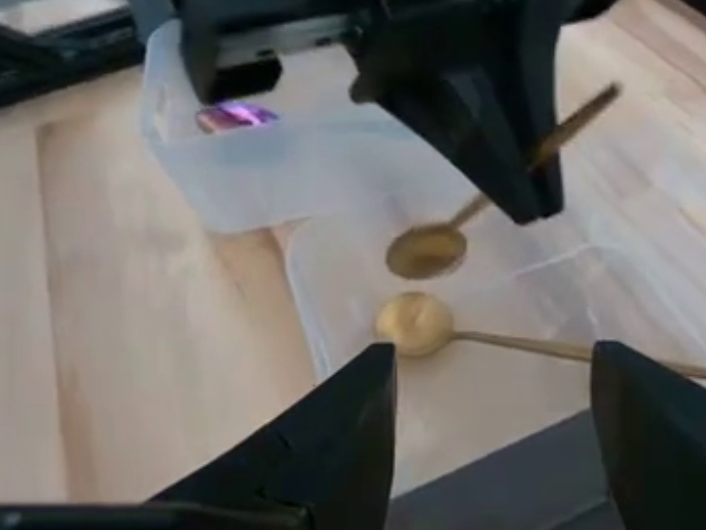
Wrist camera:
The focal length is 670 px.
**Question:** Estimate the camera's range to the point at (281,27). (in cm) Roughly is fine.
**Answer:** 20

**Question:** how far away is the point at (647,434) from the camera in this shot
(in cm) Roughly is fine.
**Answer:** 8

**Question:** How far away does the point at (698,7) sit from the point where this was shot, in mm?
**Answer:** 530

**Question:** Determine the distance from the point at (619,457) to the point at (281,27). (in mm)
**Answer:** 157

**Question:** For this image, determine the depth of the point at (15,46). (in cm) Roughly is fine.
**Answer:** 56

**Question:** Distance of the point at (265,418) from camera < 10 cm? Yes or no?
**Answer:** No.

